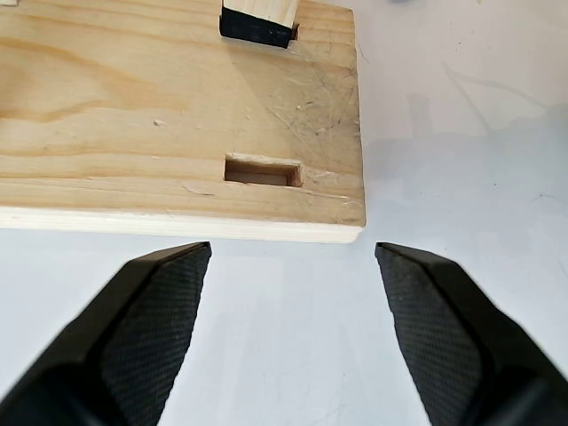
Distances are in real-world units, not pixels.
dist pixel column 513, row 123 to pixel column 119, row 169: 0.248 metres
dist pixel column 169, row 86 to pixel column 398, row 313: 0.139 metres
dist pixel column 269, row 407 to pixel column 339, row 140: 0.134 metres
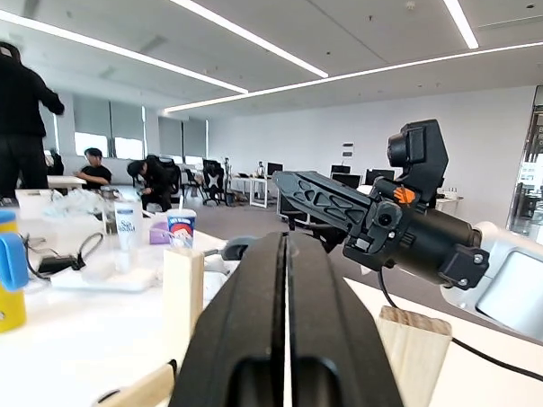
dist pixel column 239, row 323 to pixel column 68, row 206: 1.779 metres
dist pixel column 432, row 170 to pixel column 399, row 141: 0.034 metres
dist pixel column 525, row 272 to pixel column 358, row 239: 0.119 metres
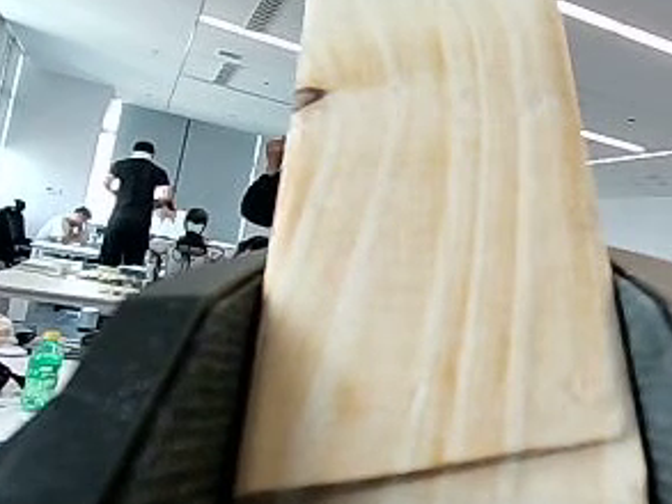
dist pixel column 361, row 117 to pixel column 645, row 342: 0.047 metres
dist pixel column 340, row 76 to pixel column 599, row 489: 0.063 metres
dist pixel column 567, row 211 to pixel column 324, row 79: 0.040 metres
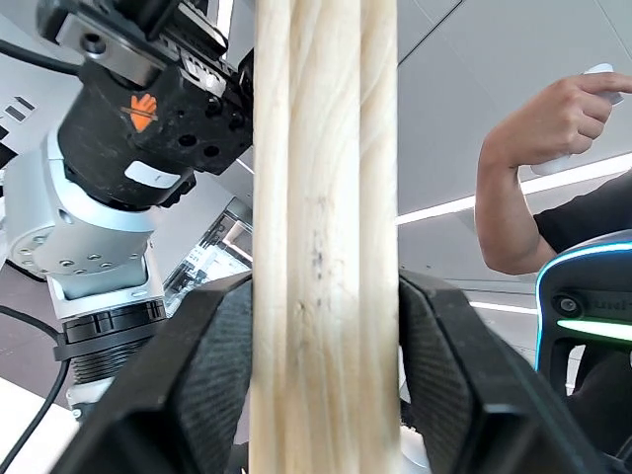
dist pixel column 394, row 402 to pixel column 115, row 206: 0.142 metres
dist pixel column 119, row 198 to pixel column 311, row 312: 0.108 metres
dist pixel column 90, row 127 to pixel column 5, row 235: 0.069 metres
